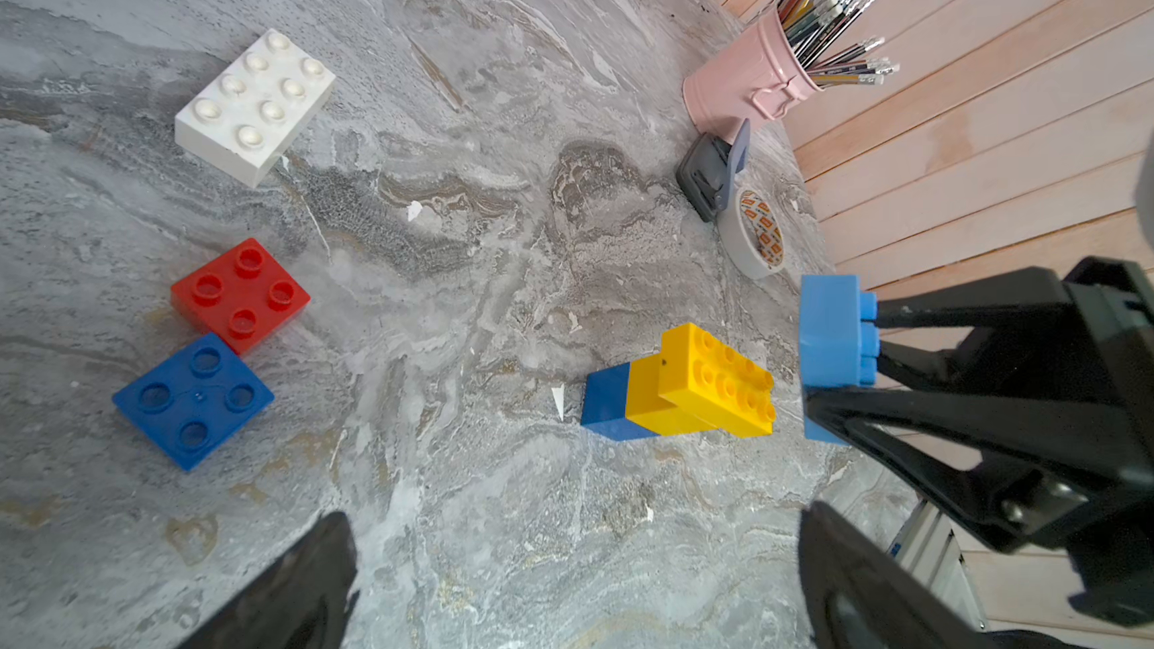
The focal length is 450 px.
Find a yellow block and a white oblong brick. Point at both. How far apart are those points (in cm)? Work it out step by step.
Yellow block: pixel (683, 390), depth ~ 20.3 cm
White oblong brick: pixel (255, 107), depth ~ 19.3 cm
Gap across the image ~ 21.9 cm
Depth gap = 20.3 - 19.3 = 1.0 cm
Distance = sqrt(gap across the image**2 + depth gap**2) = sqrt(21.9**2 + 1.0**2) = 21.9 cm
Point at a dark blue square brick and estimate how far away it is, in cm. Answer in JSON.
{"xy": [193, 401], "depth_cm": 15.1}
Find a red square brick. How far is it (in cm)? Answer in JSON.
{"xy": [240, 296], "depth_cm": 17.1}
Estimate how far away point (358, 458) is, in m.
0.193
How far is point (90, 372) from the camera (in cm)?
15.2
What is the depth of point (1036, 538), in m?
0.150
